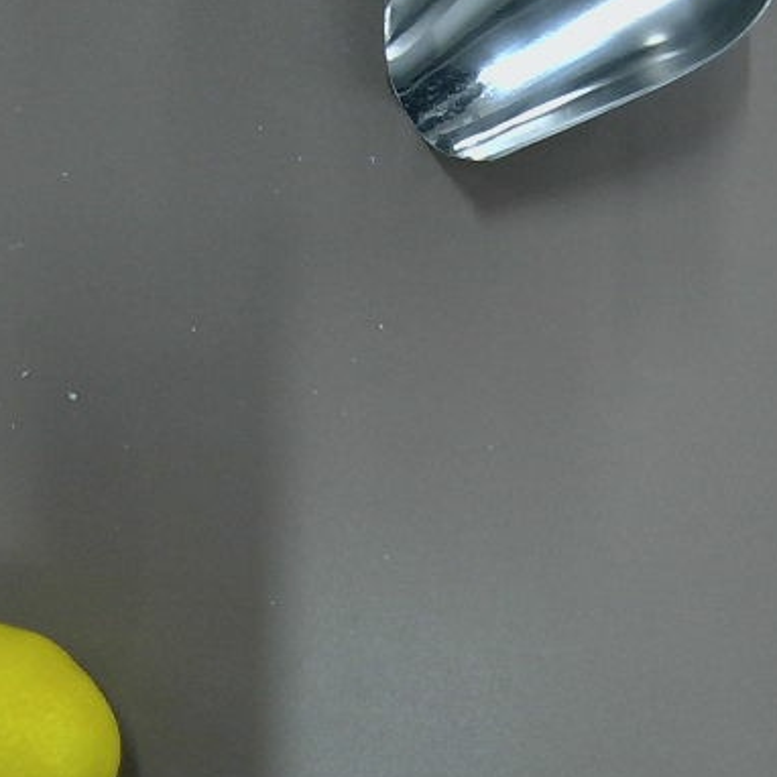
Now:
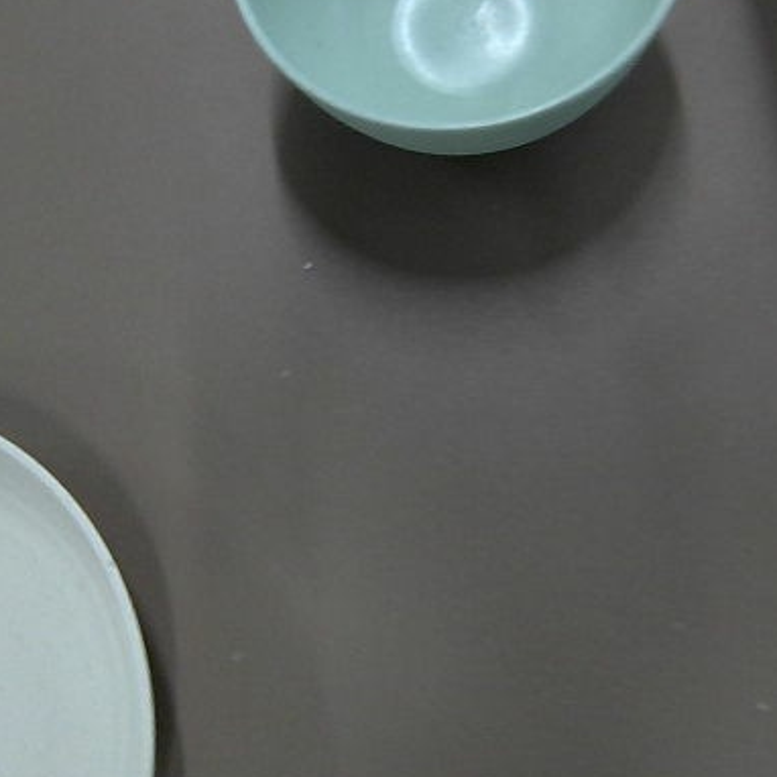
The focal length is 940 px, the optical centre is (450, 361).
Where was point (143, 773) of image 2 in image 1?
out of view
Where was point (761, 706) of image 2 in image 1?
[67, 173]
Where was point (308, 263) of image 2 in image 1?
out of view
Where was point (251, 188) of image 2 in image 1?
out of view
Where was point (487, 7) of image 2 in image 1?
out of view
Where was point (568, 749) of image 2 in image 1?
out of view
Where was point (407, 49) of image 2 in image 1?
out of view
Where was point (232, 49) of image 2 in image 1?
out of view
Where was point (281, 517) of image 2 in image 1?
out of view
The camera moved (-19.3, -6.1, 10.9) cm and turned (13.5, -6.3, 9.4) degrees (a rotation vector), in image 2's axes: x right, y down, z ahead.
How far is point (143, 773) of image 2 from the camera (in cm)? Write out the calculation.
In image 1: out of view, so can't triangulate
Depth ~ 25.4 cm
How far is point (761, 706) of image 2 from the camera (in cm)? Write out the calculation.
In image 1: (67, 173)
Lens distortion: small
Without the rotation = (67, 173) rotated by (-13.5, 6.3, -9.4) degrees = (180, 452)
Disparity in x = 180 - 761 = -581 px
Pixels from centre = 180 - 450 = -270 px
Depth = (focal length * move right - pixels from centre * move ahead) / disparity = (940 * (-19.3) - (-270) * 10.9) / (-581) = (-18142 - (-2943)) / (-581) = -15199 / (-581) = 26.2 cm
